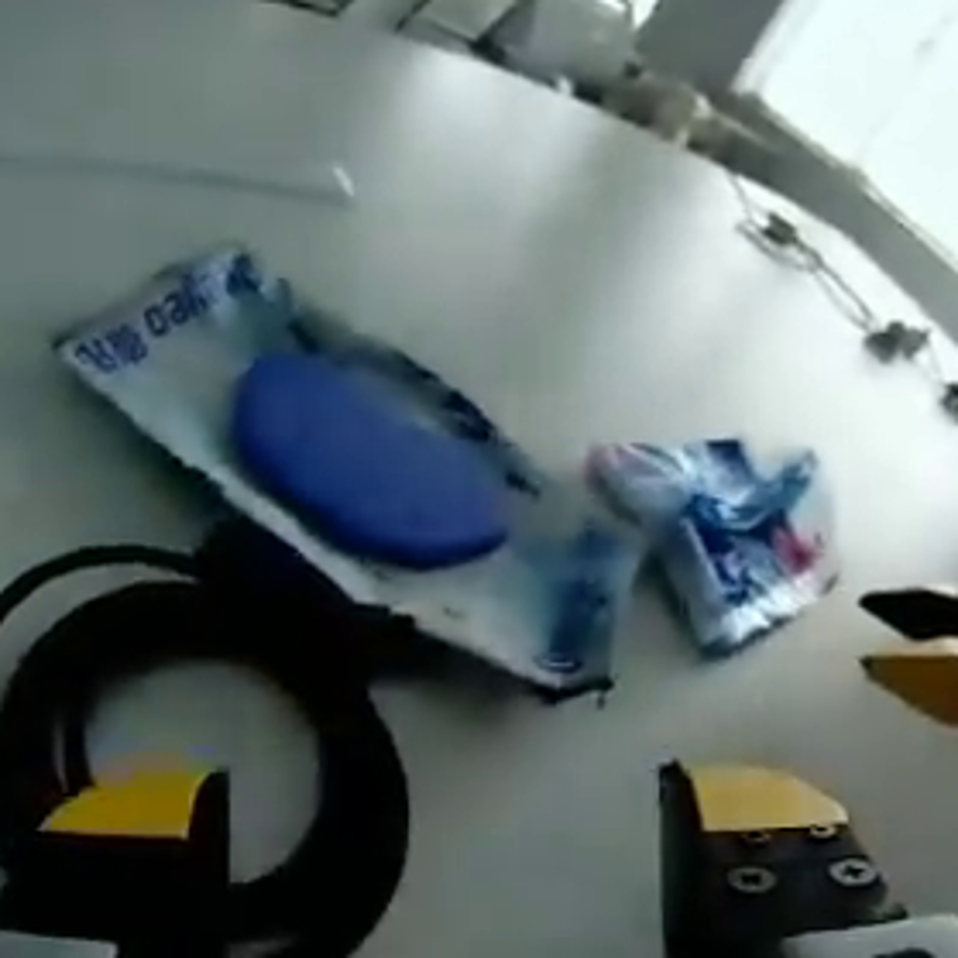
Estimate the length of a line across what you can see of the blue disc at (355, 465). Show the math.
Physical size ≈ 10.1 cm
Endpoints: (238, 392), (488, 548)
Size in the image = √((488 - 238)² + (548 - 392)²) = 295 px
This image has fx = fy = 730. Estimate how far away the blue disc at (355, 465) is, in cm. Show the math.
Distance from the camera = focal length · physical size / size in the image = 730 · 10.1 / 295 = 25.0 cm
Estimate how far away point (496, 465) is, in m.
0.283
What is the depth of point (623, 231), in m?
0.622
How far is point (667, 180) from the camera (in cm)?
90.9
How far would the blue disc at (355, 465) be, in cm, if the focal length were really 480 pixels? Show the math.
Distance from the camera = focal length · physical size / size in the image = 480 · 10.1 / 295 = 16.4 cm
